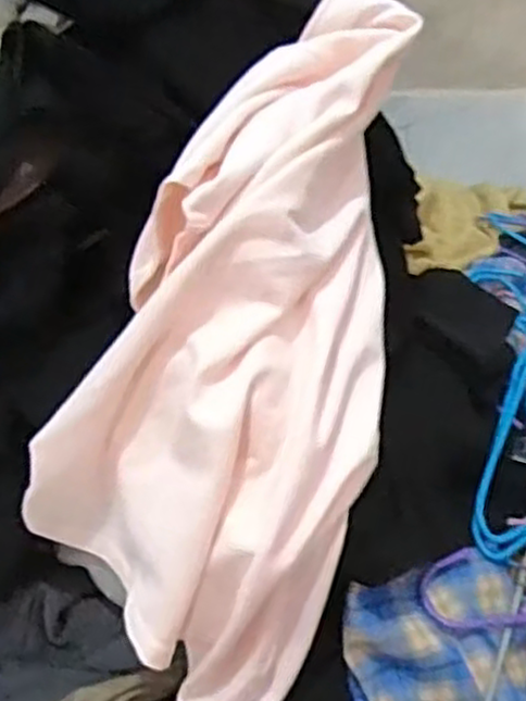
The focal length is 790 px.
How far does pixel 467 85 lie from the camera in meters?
1.359

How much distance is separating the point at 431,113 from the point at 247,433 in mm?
1079

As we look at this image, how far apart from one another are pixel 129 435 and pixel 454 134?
107.2cm

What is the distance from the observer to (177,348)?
502mm

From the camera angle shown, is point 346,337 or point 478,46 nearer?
point 346,337

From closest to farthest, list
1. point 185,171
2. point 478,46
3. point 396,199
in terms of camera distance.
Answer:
1. point 185,171
2. point 396,199
3. point 478,46

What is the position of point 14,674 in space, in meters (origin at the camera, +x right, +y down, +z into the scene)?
(-0.176, 0.231, 0.573)

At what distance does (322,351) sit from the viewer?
49.4 centimetres

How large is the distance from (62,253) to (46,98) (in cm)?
10.4

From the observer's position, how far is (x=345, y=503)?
1.681ft

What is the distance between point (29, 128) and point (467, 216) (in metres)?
0.575

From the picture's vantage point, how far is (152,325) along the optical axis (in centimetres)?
49.1

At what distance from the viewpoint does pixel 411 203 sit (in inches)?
24.56

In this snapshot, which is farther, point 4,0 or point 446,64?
point 446,64

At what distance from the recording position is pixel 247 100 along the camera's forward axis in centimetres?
50.4

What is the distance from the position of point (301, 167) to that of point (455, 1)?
1009mm

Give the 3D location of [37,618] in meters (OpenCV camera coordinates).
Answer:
(-0.163, 0.194, 0.580)

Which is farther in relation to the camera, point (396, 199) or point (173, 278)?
point (396, 199)

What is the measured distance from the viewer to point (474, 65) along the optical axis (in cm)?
133.7

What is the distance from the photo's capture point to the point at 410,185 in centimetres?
61.8

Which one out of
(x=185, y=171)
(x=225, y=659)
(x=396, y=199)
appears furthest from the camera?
(x=396, y=199)

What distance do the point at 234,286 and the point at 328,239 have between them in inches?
3.01

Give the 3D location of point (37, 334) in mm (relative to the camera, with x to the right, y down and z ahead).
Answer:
(-160, -12, 567)
